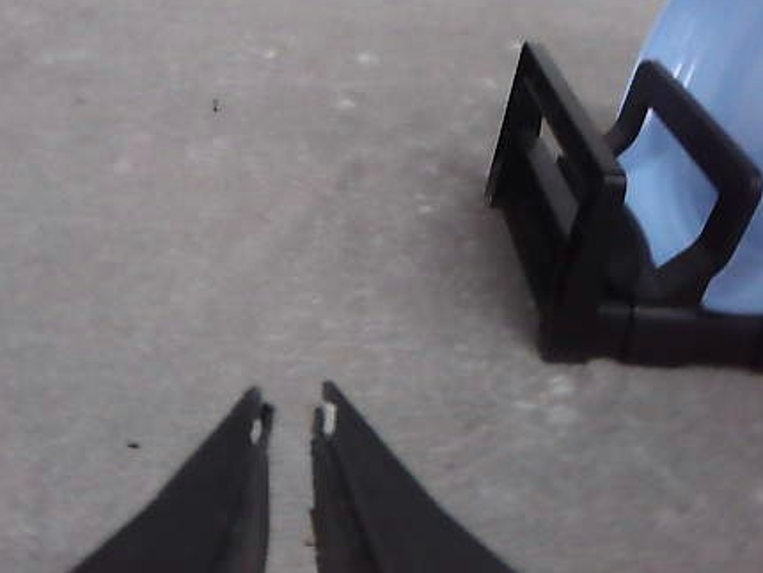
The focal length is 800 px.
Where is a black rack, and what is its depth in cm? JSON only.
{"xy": [607, 300], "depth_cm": 30.5}
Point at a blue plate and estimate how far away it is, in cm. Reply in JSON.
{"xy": [744, 32], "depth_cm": 36.4}
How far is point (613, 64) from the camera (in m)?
0.56
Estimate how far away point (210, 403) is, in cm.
27.5
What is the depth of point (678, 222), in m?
0.34
